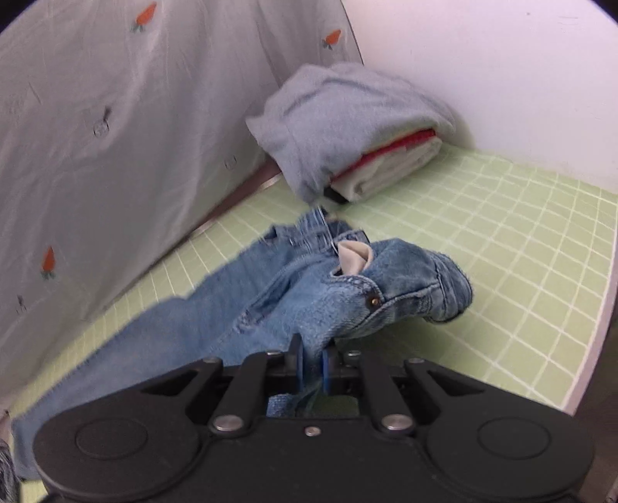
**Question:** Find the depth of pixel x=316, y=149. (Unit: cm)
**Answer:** 39.8 cm

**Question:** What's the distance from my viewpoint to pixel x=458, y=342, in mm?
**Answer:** 258 mm

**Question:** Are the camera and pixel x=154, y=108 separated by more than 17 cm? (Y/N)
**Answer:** Y

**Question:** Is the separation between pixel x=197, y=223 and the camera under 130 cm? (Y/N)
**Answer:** Y

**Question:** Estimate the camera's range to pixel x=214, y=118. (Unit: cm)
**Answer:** 49.6 cm

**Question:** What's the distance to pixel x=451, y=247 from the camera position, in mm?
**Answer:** 349 mm

